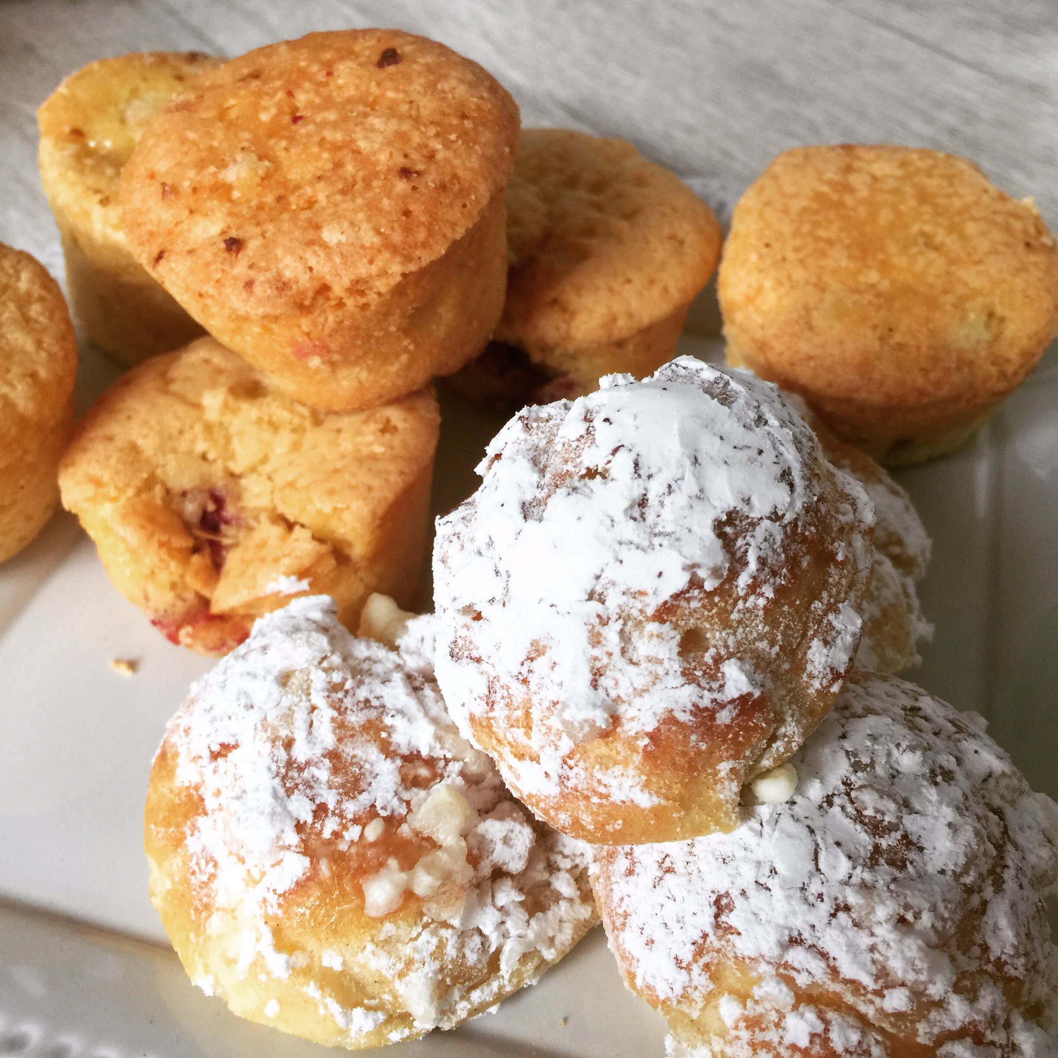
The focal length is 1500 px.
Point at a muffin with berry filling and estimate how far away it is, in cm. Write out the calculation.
Pixel: (247, 494)
Opposite edges: (62, 478), (424, 513)
Size in the image = √((424 - 62)² + (513 - 478)²) = 364 px
True size ≈ 4.8 cm
Depth = focal length × true size / size in the image = 1500 × 4.8 / 364 = 19.8 cm
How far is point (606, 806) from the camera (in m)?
0.15
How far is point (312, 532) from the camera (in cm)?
19.2
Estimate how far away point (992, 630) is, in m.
0.21
